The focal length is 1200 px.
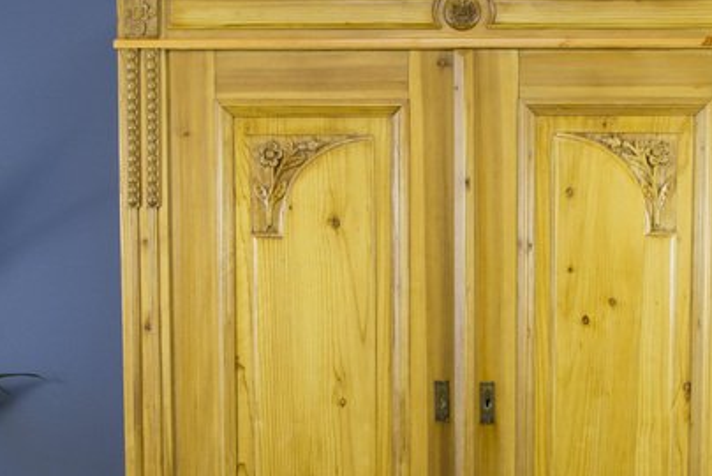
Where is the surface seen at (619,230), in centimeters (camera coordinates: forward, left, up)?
(232, -51, 2)

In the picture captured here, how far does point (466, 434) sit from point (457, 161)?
0.53 m

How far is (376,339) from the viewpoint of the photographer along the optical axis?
2.37m

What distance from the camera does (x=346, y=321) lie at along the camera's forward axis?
238 centimetres

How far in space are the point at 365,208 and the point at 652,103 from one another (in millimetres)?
593

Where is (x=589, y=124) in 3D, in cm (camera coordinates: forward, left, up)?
(234, -46, 22)

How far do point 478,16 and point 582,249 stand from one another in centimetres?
49

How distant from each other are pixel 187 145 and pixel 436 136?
49cm

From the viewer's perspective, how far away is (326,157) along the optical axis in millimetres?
2386

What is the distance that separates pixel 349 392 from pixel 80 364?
0.86 m

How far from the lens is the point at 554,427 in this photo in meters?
2.34

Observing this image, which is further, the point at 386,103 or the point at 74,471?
the point at 74,471

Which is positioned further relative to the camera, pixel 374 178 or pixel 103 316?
pixel 103 316

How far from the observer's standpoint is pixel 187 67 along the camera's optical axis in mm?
2405

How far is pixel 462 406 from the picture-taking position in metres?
2.33

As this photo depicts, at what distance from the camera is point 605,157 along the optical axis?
233 centimetres

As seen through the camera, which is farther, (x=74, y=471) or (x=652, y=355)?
(x=74, y=471)

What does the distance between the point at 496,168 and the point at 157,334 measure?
0.74 meters

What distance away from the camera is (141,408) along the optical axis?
2.40 metres

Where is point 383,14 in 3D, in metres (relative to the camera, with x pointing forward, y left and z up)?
(2.38, -0.06, 0.43)

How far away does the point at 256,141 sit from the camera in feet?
7.87
